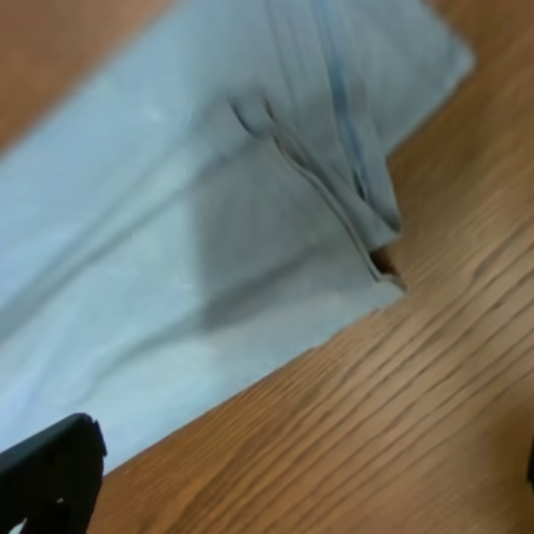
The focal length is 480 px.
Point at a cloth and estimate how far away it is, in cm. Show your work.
Location: (140, 264)
Opposite edges: (52, 113), (223, 400)
Apparent size = sqrt((223 - 52)^2 + (400 - 113)^2) = 334 px
True size: about 14.9 cm
Depth = focal length * true size / apparent size = 480 * 14.9 / 334 = 21.4 cm
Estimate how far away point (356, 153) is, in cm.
19.4
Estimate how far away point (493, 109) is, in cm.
18.8
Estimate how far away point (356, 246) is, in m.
0.210
